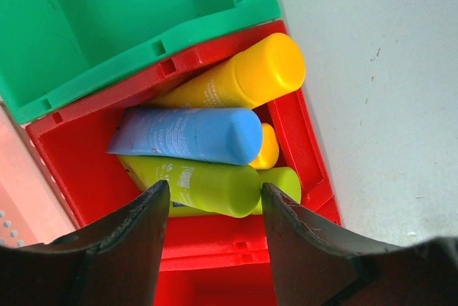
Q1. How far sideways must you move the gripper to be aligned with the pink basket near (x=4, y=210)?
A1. From here, 26.6 cm left.

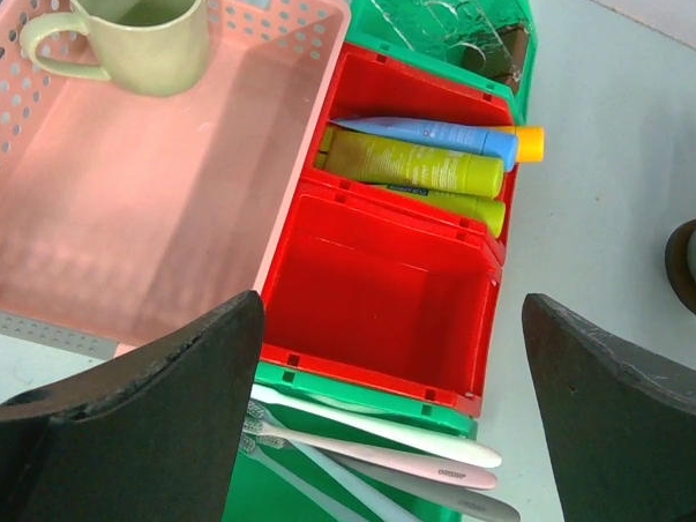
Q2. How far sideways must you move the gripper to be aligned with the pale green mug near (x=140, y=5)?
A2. From here, 20.8 cm left.

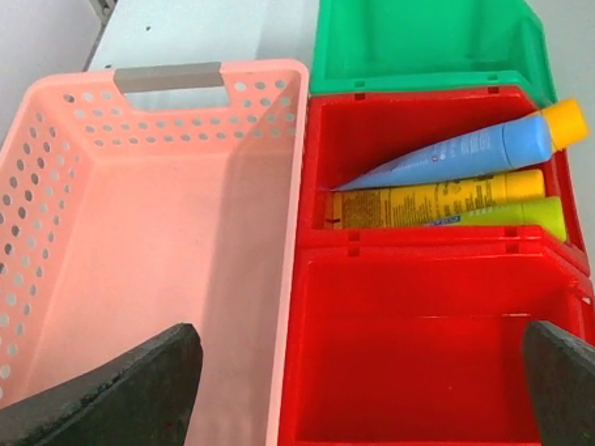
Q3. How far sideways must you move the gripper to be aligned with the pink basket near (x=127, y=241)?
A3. From here, 18.0 cm left.

